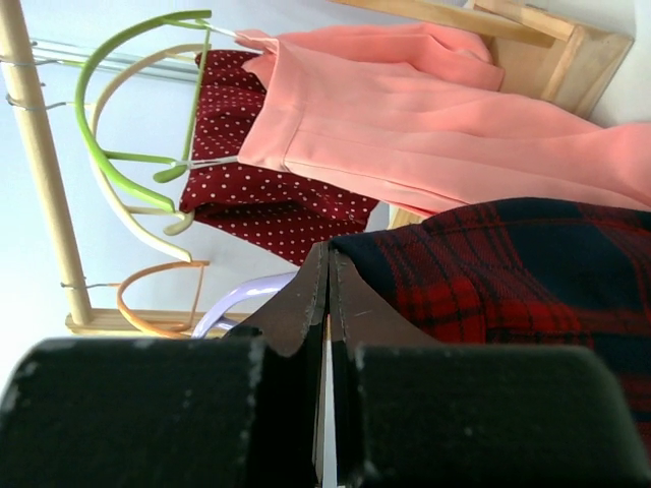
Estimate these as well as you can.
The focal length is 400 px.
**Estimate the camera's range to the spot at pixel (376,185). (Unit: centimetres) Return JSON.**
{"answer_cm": 35.7}

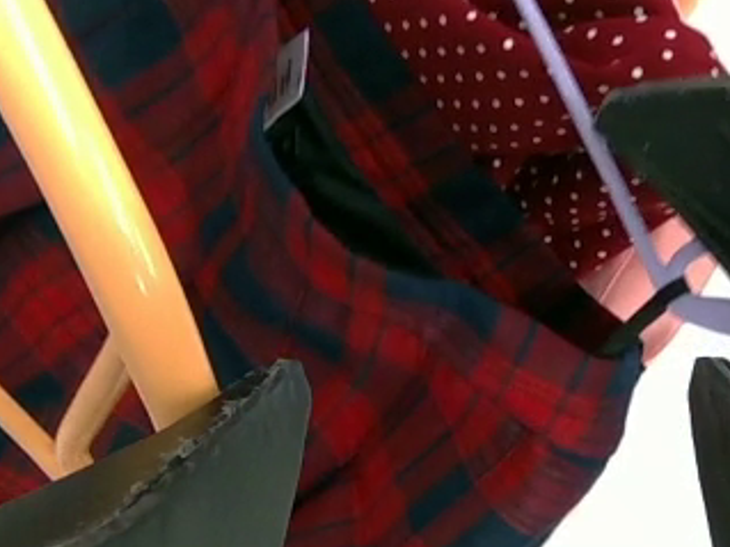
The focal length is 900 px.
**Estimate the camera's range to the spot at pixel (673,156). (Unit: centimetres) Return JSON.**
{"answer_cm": 21.2}

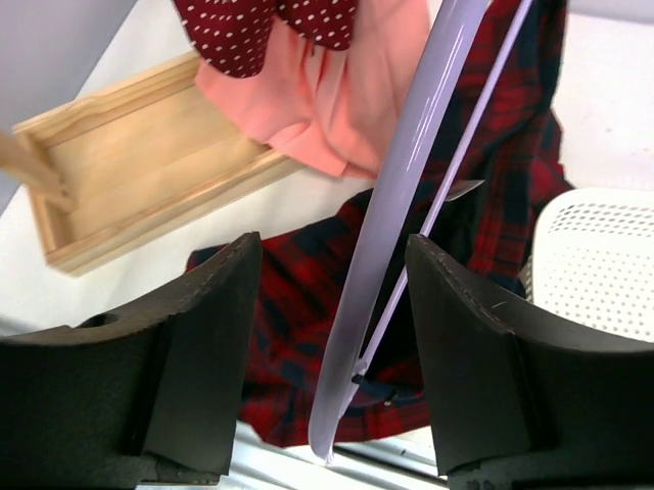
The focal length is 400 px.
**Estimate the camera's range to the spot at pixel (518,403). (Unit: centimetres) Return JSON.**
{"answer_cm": 6.5}

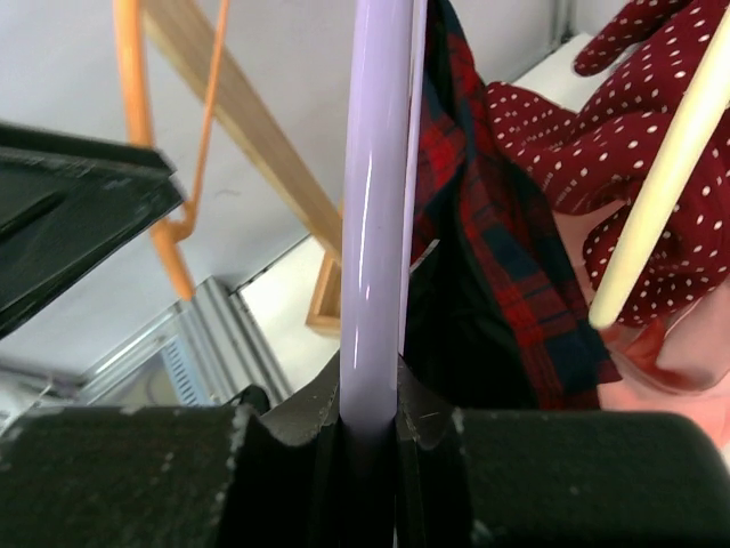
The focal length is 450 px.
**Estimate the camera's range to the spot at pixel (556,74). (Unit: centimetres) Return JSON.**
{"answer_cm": 70.3}

